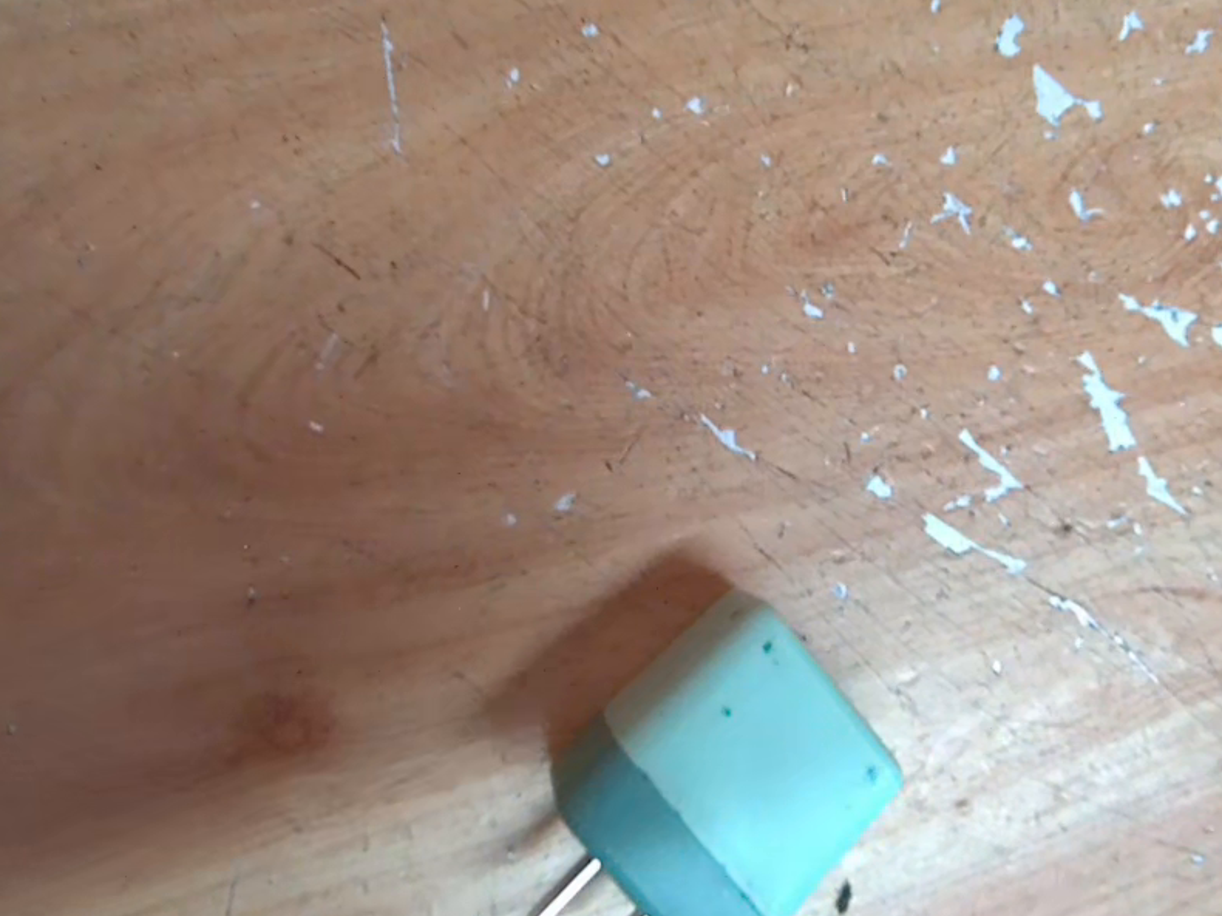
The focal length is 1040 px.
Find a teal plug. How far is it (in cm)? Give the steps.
Position in the image: (731, 776)
Edges: (596, 720), (792, 915)
Size in the image = sqrt((792 - 596)^2 + (915 - 720)^2) = 276 px
Real size ≈ 4.3 cm
Distance = focal length * real size / size in the image = 1040 * 4.3 / 276 = 16.2 cm
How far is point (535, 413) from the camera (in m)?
0.186
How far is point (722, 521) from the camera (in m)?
0.193
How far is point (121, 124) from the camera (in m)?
0.173
